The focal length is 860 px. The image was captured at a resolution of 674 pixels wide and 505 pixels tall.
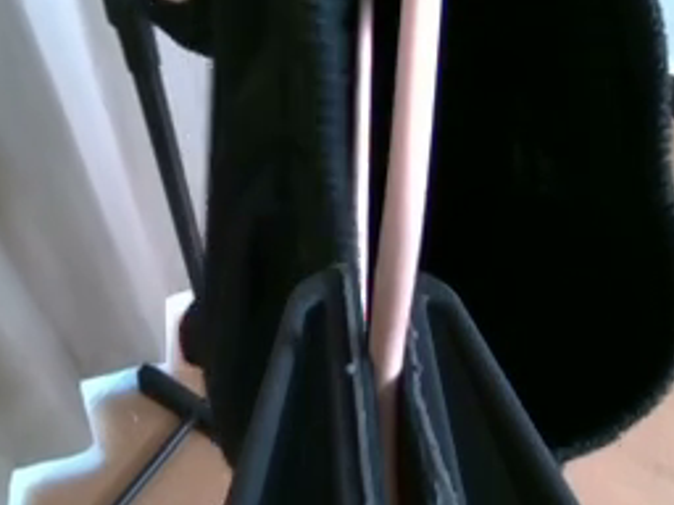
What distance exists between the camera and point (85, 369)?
129.4 centimetres

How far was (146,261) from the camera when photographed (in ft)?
4.176

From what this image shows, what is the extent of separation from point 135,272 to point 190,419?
256 millimetres

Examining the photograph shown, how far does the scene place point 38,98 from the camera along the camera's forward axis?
880mm

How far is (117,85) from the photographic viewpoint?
1.057m

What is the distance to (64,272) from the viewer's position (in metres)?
1.104

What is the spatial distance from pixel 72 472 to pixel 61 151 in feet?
1.864

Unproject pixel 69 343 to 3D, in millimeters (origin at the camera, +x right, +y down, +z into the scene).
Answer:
(-393, 134, 1233)

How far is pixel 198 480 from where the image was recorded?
125.8 cm

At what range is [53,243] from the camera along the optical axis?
105.9 centimetres

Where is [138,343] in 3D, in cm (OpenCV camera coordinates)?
(-30.6, 14.1, 129.4)

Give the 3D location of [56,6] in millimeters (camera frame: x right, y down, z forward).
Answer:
(-296, -257, 915)

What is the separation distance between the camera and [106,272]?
1131 mm

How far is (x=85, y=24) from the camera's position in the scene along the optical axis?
972mm
